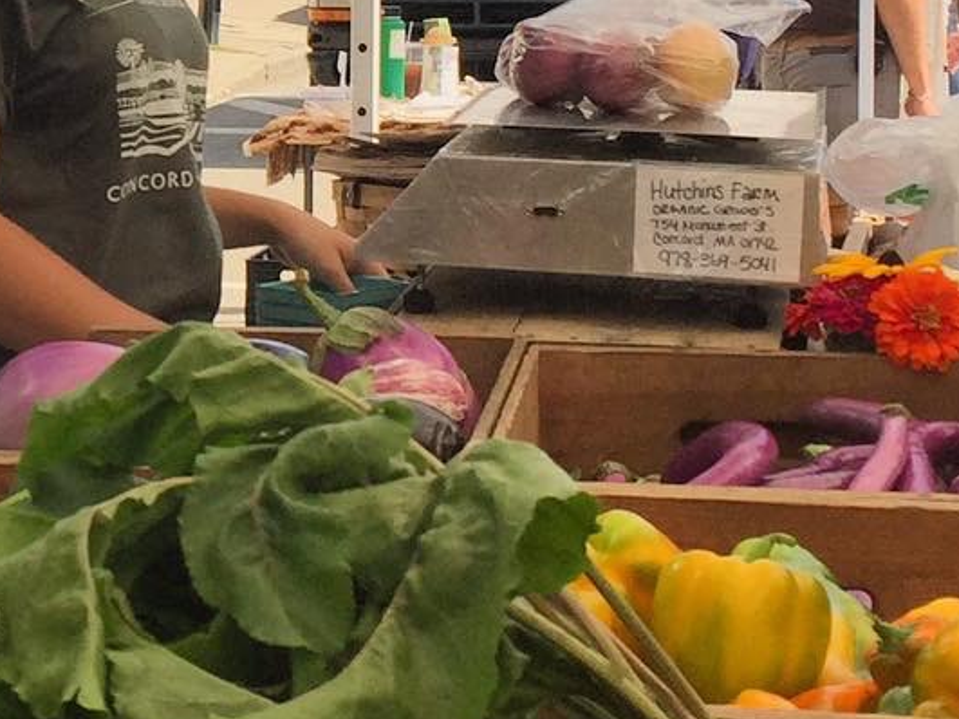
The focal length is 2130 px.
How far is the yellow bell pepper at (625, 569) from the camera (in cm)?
194.0
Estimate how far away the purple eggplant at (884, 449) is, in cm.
250.2
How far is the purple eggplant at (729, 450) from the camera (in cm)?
265.6
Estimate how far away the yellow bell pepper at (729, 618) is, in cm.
177.3
